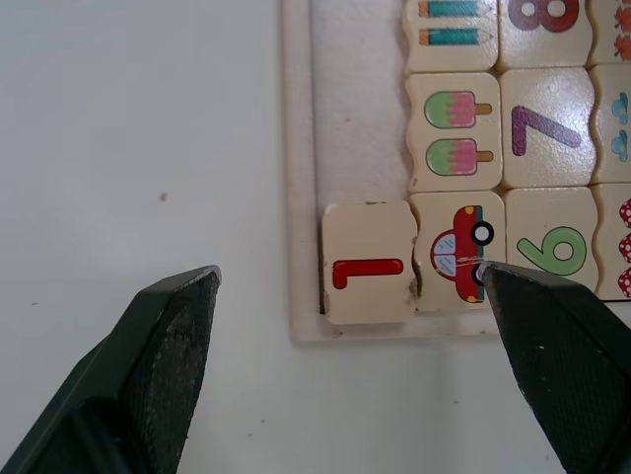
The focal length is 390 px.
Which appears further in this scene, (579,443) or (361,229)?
(361,229)

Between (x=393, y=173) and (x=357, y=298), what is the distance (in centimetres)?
3.9

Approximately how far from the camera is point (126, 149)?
12.1 centimetres

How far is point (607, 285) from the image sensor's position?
4.59 inches

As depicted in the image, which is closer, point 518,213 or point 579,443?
point 579,443

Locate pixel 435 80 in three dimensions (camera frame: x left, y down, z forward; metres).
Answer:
(-0.036, -0.047, 0.115)

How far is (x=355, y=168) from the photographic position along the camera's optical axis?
0.12 m

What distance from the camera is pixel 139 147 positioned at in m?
0.12

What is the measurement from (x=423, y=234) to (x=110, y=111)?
0.10 m

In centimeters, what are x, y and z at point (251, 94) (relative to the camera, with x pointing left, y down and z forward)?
(2.0, -4.4, 12.1)

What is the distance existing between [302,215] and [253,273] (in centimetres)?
2.3

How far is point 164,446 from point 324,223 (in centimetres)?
6.9

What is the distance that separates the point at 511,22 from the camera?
0.377ft

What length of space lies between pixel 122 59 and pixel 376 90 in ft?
0.26

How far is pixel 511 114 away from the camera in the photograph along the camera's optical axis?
0.12 meters

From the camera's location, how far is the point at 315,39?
119mm

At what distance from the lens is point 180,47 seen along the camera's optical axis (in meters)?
0.12

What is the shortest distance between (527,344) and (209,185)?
0.313 ft

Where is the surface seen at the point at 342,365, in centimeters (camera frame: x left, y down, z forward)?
(-0.9, 4.0, 12.1)

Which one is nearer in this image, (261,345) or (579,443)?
(579,443)

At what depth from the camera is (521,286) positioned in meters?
0.08
